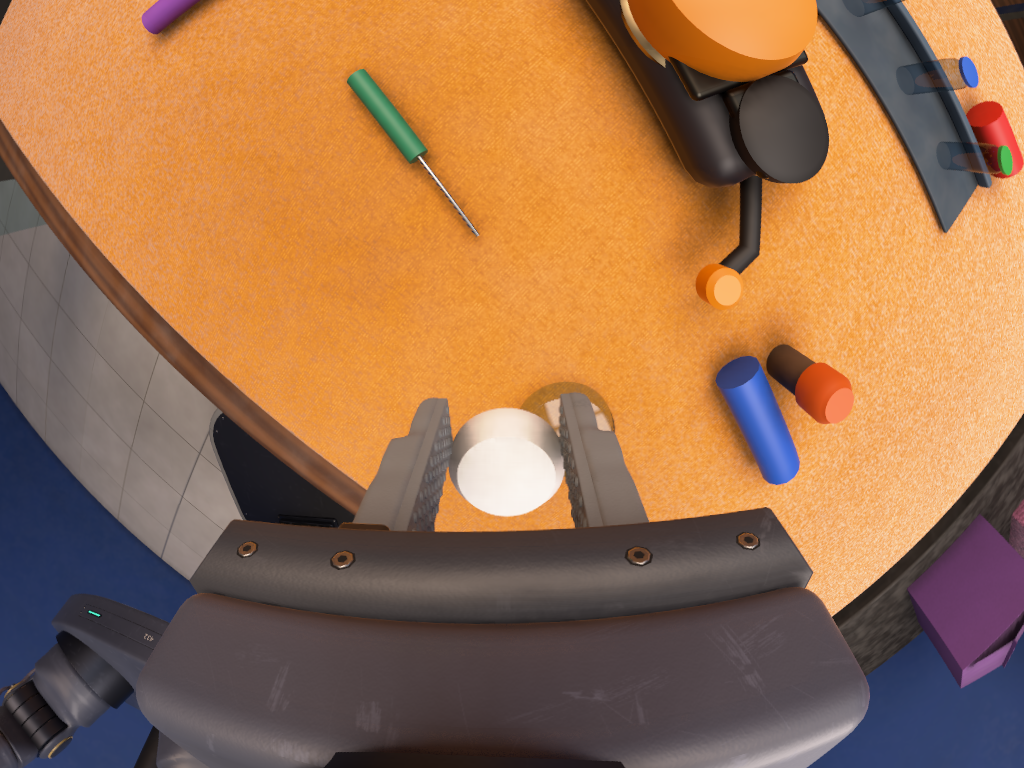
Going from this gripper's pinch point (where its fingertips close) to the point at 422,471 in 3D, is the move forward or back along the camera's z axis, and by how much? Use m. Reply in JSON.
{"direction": "back", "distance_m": 0.047}

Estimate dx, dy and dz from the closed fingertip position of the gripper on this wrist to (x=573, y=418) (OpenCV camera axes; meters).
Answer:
(0.022, -0.002, -0.023)

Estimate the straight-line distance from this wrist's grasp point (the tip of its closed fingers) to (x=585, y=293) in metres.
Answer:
0.178

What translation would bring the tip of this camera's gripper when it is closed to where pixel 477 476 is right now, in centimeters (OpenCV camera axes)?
(-1.0, 2.0, -0.8)

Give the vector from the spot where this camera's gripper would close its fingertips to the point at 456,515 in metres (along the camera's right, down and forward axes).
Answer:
(-0.049, 0.110, 0.233)

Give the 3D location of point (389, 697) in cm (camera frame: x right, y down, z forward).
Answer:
(-1.5, 3.9, 4.4)

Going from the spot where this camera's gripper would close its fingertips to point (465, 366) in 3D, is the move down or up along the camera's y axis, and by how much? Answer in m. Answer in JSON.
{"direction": "up", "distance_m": 0.027}

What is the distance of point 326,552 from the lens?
7.0 centimetres

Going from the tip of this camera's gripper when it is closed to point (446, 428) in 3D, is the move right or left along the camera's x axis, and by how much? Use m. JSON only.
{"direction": "left", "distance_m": 0.020}

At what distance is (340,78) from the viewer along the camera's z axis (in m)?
0.247

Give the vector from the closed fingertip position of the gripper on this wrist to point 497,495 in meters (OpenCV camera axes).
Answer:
(-0.003, 0.028, -0.005)

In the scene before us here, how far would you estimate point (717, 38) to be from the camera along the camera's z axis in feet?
0.508

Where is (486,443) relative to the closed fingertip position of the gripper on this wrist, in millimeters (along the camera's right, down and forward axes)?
(-6, 8, -12)

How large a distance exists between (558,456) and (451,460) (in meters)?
0.039

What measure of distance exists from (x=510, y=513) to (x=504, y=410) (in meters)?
0.040

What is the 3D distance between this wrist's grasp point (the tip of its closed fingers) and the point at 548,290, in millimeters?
172

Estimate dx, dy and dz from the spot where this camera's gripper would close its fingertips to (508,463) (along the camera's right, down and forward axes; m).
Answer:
(0.001, 0.015, -0.011)

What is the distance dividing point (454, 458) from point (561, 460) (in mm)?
39

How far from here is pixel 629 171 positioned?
0.276 meters

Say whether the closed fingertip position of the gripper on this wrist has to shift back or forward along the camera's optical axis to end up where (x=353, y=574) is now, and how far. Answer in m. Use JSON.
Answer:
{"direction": "back", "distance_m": 0.098}
